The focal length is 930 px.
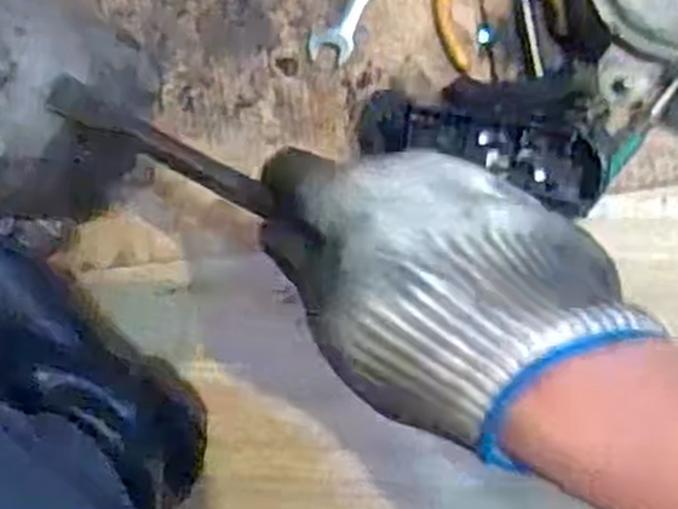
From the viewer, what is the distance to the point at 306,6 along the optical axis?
1.795 feet

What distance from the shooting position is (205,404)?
618 mm

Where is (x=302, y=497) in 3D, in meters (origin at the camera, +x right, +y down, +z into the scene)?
(-0.028, 0.158, 0.633)

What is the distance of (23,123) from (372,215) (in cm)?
20.1

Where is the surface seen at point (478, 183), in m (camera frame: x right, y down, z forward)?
(0.045, -0.024, 0.322)

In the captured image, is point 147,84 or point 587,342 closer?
point 587,342

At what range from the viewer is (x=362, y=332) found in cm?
30.1

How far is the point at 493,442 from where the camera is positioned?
0.283 metres

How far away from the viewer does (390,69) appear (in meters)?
0.557

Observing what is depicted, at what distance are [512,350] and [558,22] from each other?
1.026ft

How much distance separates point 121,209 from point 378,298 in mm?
307

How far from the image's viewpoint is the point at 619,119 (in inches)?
22.25

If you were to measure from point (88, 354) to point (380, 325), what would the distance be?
25.7cm

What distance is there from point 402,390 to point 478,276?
1.65 inches

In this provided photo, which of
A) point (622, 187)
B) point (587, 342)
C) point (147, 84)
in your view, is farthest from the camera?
point (622, 187)

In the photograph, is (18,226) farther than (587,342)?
Yes

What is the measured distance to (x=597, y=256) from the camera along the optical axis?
328mm

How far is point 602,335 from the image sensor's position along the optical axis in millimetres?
287

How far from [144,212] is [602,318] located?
1.120 feet

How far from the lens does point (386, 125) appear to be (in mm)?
538

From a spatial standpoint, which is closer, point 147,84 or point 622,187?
point 147,84

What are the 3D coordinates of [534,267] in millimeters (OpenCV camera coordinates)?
(58, 3, 303)

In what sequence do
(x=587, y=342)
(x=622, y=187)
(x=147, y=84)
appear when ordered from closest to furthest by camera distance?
1. (x=587, y=342)
2. (x=147, y=84)
3. (x=622, y=187)
